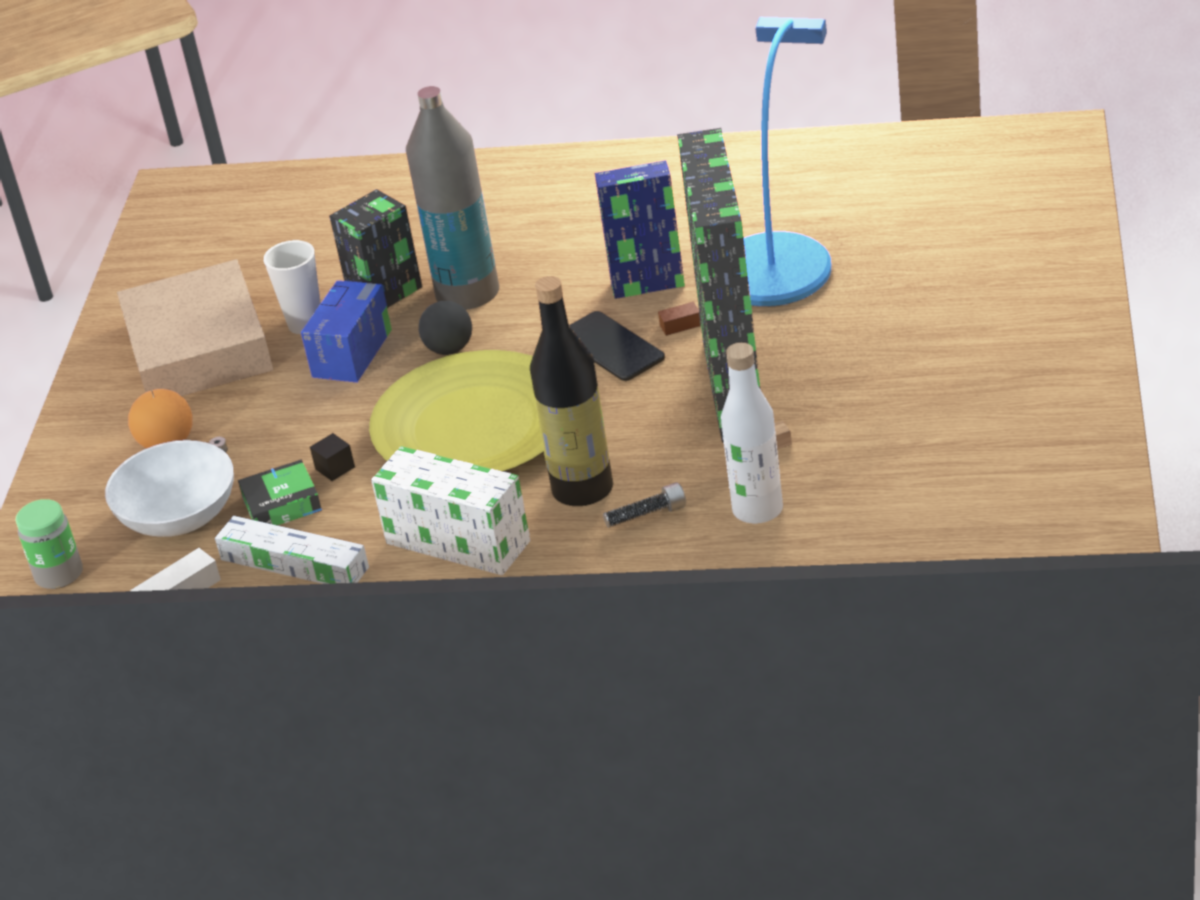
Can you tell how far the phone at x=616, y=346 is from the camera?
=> Around 3.30 m.
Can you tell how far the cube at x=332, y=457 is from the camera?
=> Around 3.15 m.
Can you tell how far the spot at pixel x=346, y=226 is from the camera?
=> Around 3.37 m.
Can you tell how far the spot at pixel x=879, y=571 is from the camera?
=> Around 2.52 m.
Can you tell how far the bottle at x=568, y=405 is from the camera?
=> Around 2.98 m.
